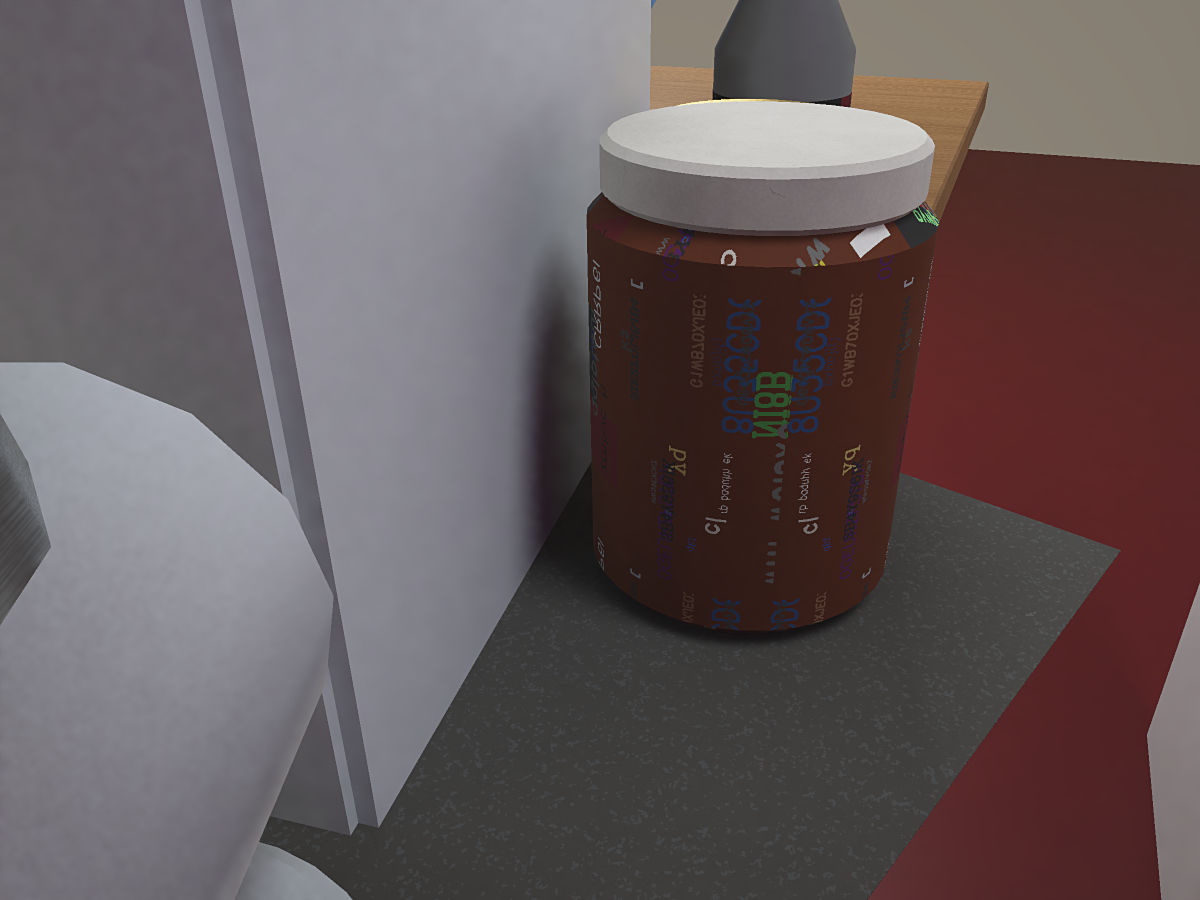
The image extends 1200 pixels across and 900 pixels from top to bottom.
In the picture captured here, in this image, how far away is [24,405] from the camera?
11.4cm

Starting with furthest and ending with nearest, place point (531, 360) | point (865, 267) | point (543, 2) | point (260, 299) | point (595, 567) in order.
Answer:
point (595, 567)
point (531, 360)
point (543, 2)
point (865, 267)
point (260, 299)

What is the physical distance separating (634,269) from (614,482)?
6.2cm

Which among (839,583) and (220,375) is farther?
(839,583)

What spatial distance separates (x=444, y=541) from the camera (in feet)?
0.763

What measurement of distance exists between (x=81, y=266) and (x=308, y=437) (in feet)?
0.147

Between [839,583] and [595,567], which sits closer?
[839,583]

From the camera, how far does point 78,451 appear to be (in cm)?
11.2

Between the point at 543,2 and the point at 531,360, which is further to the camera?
the point at 531,360

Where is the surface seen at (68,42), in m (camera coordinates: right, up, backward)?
(-0.076, 0.058, -0.142)

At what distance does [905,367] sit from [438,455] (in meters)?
0.115

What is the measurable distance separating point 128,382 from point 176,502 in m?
0.065

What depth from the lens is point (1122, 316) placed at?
264.9 centimetres

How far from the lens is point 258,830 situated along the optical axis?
121 millimetres

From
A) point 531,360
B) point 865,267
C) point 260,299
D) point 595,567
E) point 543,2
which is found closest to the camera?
point 260,299

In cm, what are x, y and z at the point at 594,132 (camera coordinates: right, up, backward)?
(-0.2, 9.9, -30.9)

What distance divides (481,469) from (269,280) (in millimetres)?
102

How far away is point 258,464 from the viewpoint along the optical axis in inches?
6.71

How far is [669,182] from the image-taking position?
21.7 centimetres

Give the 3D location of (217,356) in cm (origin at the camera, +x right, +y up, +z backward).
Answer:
(-6.2, 1.5, -16.2)

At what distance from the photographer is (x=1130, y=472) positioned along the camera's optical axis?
1.943m

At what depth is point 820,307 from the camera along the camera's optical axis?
22.0 cm

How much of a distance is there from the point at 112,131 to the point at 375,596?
9.8 cm
